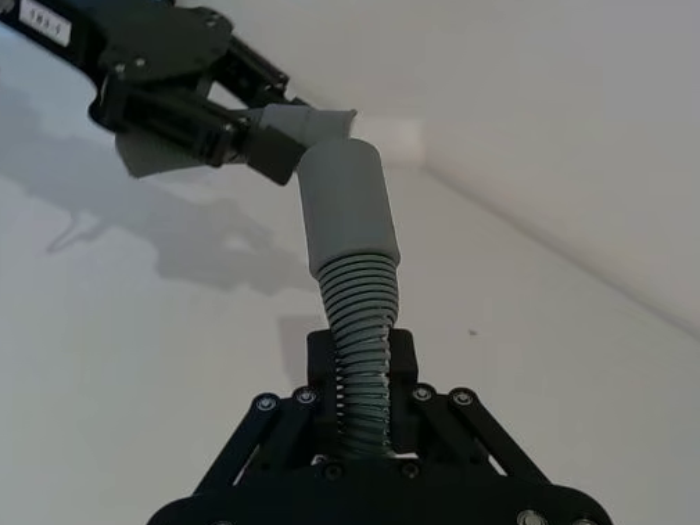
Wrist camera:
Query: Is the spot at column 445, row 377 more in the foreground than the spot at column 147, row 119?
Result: no
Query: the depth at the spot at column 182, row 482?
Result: 25.3 cm
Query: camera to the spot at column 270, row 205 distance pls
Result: 42.8 cm
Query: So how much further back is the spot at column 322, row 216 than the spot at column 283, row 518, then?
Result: 5.3 cm
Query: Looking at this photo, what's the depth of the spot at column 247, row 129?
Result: 20.2 cm
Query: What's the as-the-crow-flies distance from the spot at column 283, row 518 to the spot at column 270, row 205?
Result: 34.2 cm
